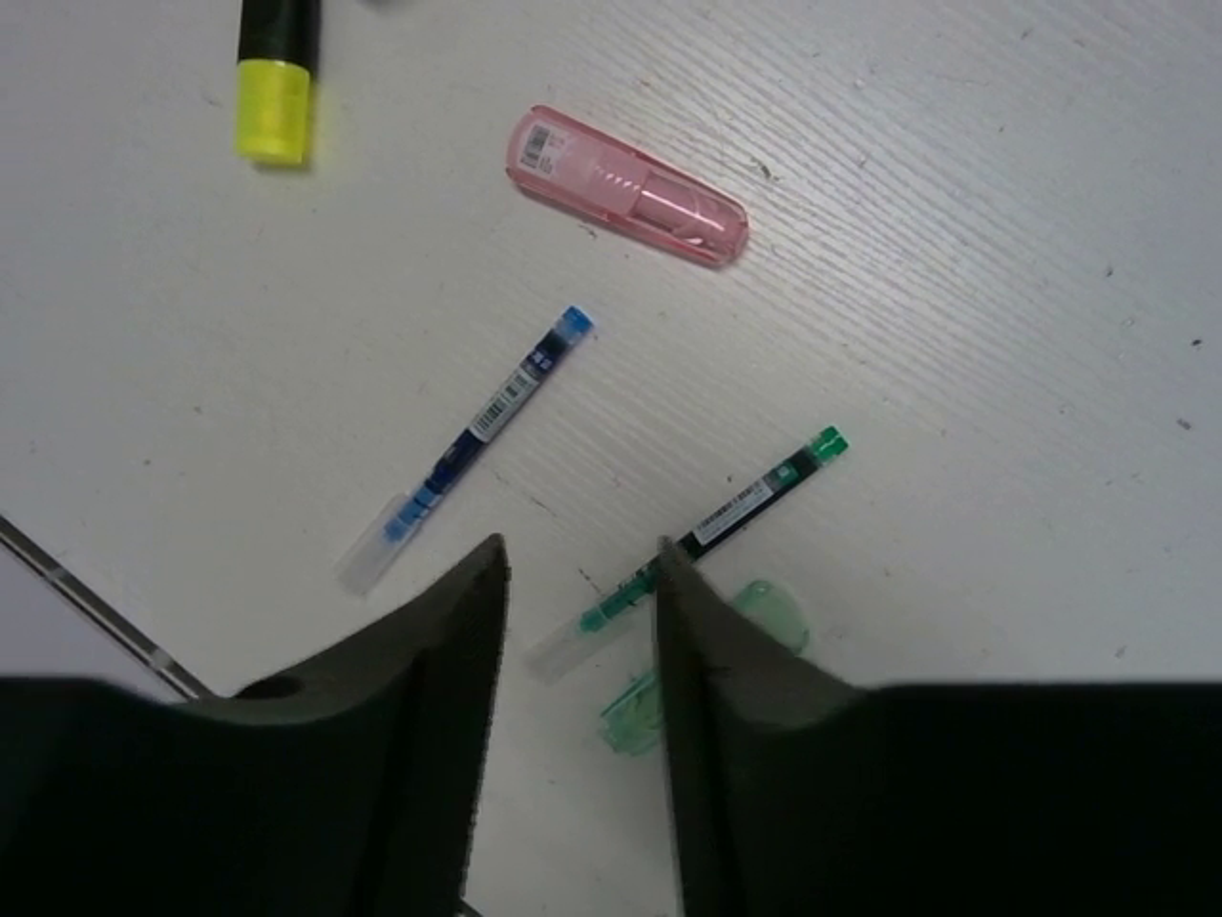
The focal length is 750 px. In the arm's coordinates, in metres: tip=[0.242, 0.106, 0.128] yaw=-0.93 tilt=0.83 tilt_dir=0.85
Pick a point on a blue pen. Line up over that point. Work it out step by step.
Blue pen: pixel (405, 514)
Spot straight below the gripper: (669, 489)
Gap right in the image: about -0.099 m
Gap up in the image: about -0.012 m
Image right, in the arm's axes = (cos(yaw), sin(yaw)) = (cos(-0.93), sin(-0.93)) = (0.598, -0.802)
Image up, in the arm's axes = (-sin(yaw), cos(yaw)) = (0.802, 0.598)
Move = gap right * image right + gap up * image up = -0.099 * (0.598, -0.802) + (-0.012) * (0.802, 0.598) = (-0.069, 0.072) m
New position = tip + move = (0.242, 0.106) + (-0.069, 0.072) = (0.173, 0.178) m
Distance to move = sqrt((-0.069)^2 + 0.072^2) = 0.100 m
Lined up before moving (within 0.02 m)? 0.100 >= 0.02, so no
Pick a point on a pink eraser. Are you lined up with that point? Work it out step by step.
Pink eraser: pixel (562, 161)
Spot straight below the gripper: (669, 489)
Gap right in the image: about -0.034 m
Gap up in the image: about 0.109 m
Image right, in the arm's axes = (cos(yaw), sin(yaw)) = (cos(-0.93), sin(-0.93)) = (0.598, -0.802)
Image up, in the arm's axes = (-sin(yaw), cos(yaw)) = (0.802, 0.598)
Move = gap right * image right + gap up * image up = -0.034 * (0.598, -0.802) + 0.109 * (0.802, 0.598) = (0.067, 0.092) m
New position = tip + move = (0.242, 0.106) + (0.067, 0.092) = (0.309, 0.198) m
Distance to move = sqrt(0.067^2 + 0.092^2) = 0.114 m
Lined up (within 0.02 m)? 0.114 >= 0.02, so no
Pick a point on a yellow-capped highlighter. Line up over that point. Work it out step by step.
Yellow-capped highlighter: pixel (277, 42)
Spot straight below the gripper: (669, 489)
Gap right in the image: about -0.141 m
Gap up in the image: about 0.159 m
Image right, in the arm's axes = (cos(yaw), sin(yaw)) = (cos(-0.93), sin(-0.93)) = (0.598, -0.802)
Image up, in the arm's axes = (-sin(yaw), cos(yaw)) = (0.802, 0.598)
Move = gap right * image right + gap up * image up = -0.141 * (0.598, -0.802) + 0.159 * (0.802, 0.598) = (0.043, 0.208) m
New position = tip + move = (0.242, 0.106) + (0.043, 0.208) = (0.285, 0.314) m
Distance to move = sqrt(0.043^2 + 0.208^2) = 0.212 m
Lined up before moving (within 0.02 m)? 0.212 >= 0.02, so no
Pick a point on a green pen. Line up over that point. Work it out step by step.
Green pen: pixel (587, 631)
Spot straight below the gripper: (669, 489)
Gap right in the image: about -0.029 m
Gap up in the image: about -0.053 m
Image right, in the arm's axes = (cos(yaw), sin(yaw)) = (cos(-0.93), sin(-0.93)) = (0.598, -0.802)
Image up, in the arm's axes = (-sin(yaw), cos(yaw)) = (0.802, 0.598)
Move = gap right * image right + gap up * image up = -0.029 * (0.598, -0.802) + (-0.053) * (0.802, 0.598) = (-0.060, -0.008) m
New position = tip + move = (0.242, 0.106) + (-0.060, -0.008) = (0.182, 0.098) m
Distance to move = sqrt((-0.060)^2 + (-0.008)^2) = 0.061 m
Lined up before moving (within 0.02 m)? 0.061 >= 0.02, so no
